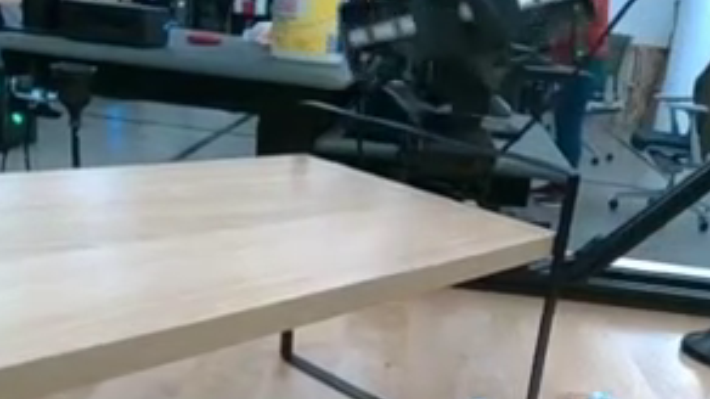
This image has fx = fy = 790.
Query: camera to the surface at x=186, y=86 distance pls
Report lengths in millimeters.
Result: 1108 millimeters or so.
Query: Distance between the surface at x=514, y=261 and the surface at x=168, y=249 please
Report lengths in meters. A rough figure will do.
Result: approx 0.16 meters
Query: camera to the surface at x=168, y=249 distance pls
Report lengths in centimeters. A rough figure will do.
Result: 31 centimeters.
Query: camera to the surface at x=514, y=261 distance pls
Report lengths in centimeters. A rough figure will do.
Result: Maybe 37 centimeters.
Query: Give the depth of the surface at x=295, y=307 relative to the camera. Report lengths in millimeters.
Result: The depth is 275 millimeters.
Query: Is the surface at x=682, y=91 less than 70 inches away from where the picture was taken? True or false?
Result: False
